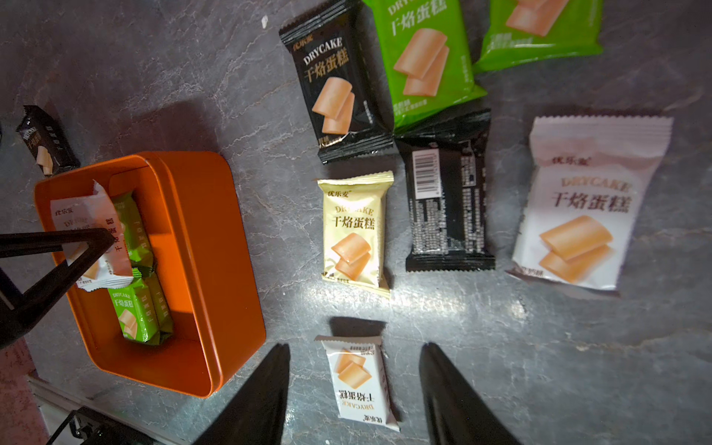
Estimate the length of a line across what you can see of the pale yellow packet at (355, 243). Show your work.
Real size ≈ 7.2 cm
Edge pixels: (355, 177), (355, 285)
Size in the image = 285 − 177 = 108 px
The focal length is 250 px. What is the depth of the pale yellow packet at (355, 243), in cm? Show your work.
Distance = focal length × real size / size in the image = 250 × 7.2 / 108 = 16.7 cm
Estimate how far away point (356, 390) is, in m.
0.202
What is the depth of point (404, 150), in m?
0.153
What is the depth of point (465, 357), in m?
0.179
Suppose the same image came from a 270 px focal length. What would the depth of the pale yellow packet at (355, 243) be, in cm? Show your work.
Distance = focal length × real size / size in the image = 270 × 7.2 / 108 = 18.0 cm
